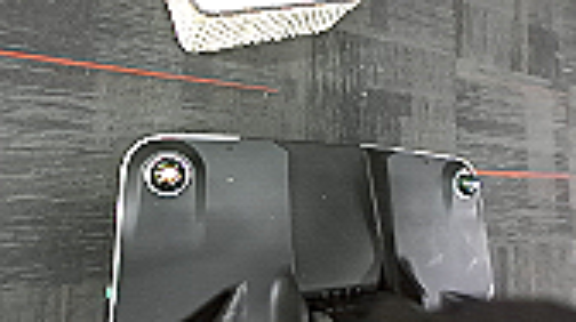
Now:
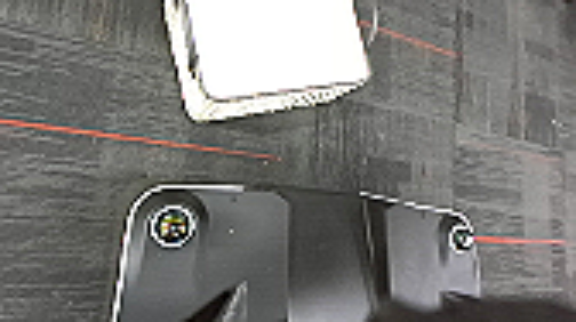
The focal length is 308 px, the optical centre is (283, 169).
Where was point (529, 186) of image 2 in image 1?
[533, 121]
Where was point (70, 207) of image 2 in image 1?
[69, 138]
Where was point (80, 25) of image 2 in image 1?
out of view
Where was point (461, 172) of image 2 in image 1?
[463, 107]
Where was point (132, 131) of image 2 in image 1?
[125, 63]
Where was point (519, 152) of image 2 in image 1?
[522, 86]
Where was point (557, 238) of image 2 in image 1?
[560, 172]
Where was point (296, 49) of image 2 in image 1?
out of view
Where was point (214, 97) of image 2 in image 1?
[203, 11]
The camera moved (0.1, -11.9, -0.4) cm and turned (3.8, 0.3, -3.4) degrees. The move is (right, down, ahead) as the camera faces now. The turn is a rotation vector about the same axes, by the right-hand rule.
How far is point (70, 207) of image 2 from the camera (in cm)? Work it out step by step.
Same point in image 1: (69, 138)
Lens distortion: small
With the camera's turn undone = (69, 138) rotated by (-3.8, -0.3, 3.4) degrees = (69, 146)
Parallax in y = 146 - 207 = -61 px
Pixels from centre = 146 - 169 = -23 px
Depth = (focal length × move down - pixels from centre × move ahead) / parallax = (308 × (-11.9) - (-23) × (-0.4)) / (-61) = (-3665.2 - 9.2) / (-61) = -3674.4 / (-61) = 60.2 cm
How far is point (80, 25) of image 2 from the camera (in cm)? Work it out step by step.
Same point in image 1: out of view, so can't triangulate
Depth by eye ≈ 62.9 cm
